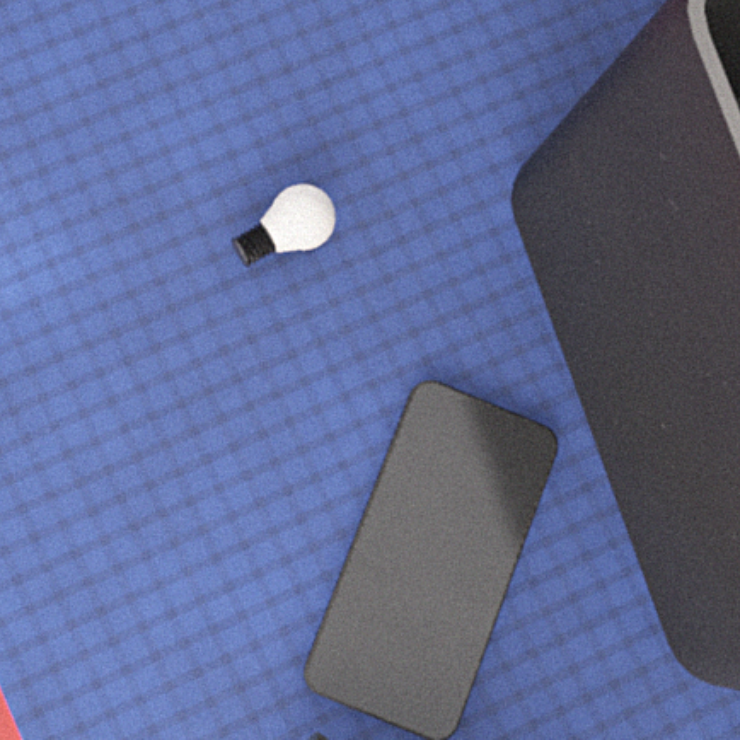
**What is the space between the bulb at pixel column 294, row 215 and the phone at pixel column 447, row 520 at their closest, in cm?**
8.3

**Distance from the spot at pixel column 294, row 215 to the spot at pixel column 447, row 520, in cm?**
16.4

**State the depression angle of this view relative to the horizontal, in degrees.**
78

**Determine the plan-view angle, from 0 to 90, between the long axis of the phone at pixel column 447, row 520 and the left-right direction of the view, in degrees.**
69

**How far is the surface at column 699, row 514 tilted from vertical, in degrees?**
0

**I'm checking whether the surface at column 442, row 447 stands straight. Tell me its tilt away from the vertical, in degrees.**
90

